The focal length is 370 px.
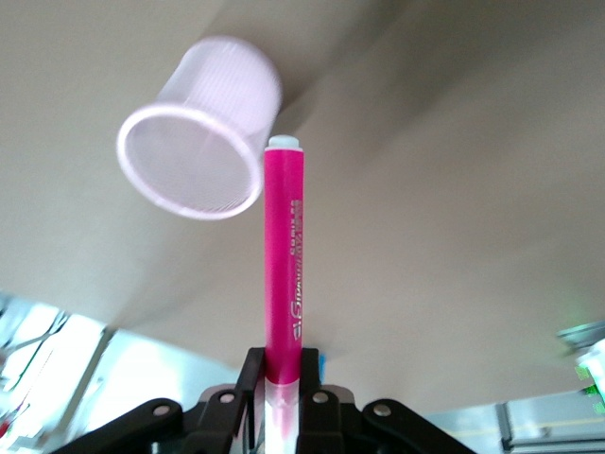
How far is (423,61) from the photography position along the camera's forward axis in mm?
254

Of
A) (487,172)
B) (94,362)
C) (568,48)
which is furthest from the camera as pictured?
(94,362)

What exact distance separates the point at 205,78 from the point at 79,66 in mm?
140

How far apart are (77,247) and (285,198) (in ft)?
1.55

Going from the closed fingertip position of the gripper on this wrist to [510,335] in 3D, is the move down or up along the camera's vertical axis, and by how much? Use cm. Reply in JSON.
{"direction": "down", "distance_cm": 9.7}

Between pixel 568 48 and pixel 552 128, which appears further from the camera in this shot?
pixel 552 128

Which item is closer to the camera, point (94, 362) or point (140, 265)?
point (140, 265)

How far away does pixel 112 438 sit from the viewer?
0.315 ft

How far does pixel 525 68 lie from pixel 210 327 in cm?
58.9

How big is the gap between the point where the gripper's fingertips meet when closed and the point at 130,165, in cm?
16.5

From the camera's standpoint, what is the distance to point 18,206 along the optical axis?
0.43 metres

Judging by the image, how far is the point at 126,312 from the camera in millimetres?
642

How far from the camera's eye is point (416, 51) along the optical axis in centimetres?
24.9

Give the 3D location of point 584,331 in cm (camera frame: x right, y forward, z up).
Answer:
(40.0, 52.0, -14.4)

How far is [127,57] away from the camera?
0.27 m

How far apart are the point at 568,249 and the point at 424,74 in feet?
0.88

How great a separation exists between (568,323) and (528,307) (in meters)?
0.08

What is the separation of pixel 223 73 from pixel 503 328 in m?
0.53

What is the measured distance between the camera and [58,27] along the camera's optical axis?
262 mm

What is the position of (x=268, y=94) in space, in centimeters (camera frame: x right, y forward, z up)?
(-2.6, 26.0, 9.7)

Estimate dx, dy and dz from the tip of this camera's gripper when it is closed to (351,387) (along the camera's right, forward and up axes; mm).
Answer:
(114, 665, -292)

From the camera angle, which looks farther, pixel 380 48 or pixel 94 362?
pixel 94 362

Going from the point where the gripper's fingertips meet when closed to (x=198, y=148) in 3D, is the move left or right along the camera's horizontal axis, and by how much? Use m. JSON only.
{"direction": "left", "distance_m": 0.076}

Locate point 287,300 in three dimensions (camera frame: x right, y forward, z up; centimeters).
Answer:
(-0.7, 13.6, -2.6)

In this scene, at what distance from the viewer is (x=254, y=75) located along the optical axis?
24.8 cm

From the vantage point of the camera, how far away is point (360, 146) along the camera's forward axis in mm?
315

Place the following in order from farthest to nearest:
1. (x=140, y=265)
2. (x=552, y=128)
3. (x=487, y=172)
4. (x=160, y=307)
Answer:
(x=160, y=307) → (x=140, y=265) → (x=487, y=172) → (x=552, y=128)
